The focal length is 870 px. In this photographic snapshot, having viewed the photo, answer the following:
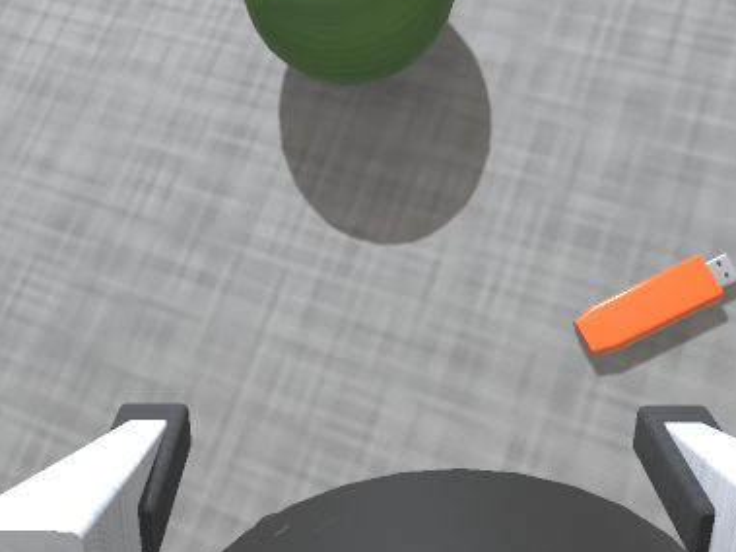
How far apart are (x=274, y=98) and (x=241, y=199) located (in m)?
0.036

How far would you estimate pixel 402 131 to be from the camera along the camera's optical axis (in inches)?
10.59

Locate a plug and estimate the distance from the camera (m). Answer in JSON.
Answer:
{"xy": [655, 304], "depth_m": 0.235}

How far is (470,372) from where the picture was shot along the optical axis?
9.59 inches

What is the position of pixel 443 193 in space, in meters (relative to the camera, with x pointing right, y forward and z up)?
(0.023, 0.261, 0.025)

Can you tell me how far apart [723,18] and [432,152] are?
96 millimetres

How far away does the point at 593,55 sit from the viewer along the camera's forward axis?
26.6cm

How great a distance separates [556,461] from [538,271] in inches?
2.09

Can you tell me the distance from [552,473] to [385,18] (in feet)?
0.421

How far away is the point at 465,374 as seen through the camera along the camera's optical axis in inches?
9.60

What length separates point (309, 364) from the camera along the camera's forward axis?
0.252m

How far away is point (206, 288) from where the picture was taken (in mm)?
264

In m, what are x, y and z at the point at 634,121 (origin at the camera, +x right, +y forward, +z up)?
(0.079, 0.258, 0.046)

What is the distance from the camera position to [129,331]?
264mm

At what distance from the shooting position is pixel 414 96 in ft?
0.892
